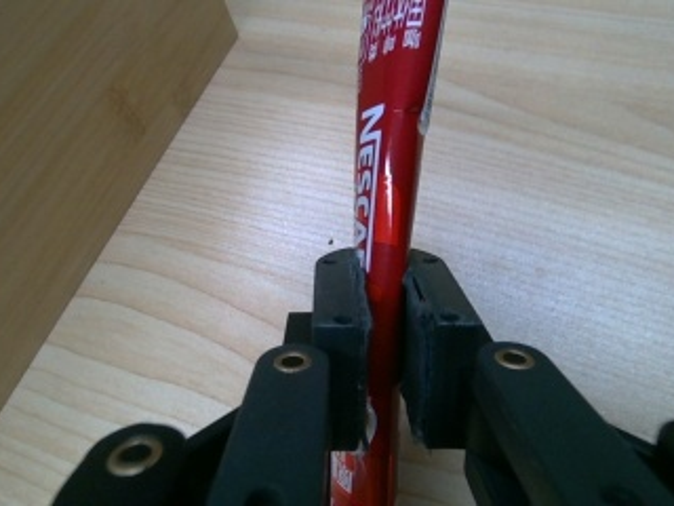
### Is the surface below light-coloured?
Yes, the surface below is light-coloured.

### So how far is pixel column 60, row 281 from pixel column 481, row 45 in inches?
7.1 inches.

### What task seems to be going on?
The gripper seems to be picking up or placing a red Nescafé stick packet.

### How far away does the stick @ column 394, row 159 sit from the point where this was shot in inches?
3.3 inches.

### Between the box wall @ column 20, row 211 and the stick @ column 394, row 159, how far is it in inches?
4.7 inches.

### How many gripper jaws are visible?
There are two gripper jaws visible.

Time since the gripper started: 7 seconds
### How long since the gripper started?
It has been 7 seconds since the gripper started.

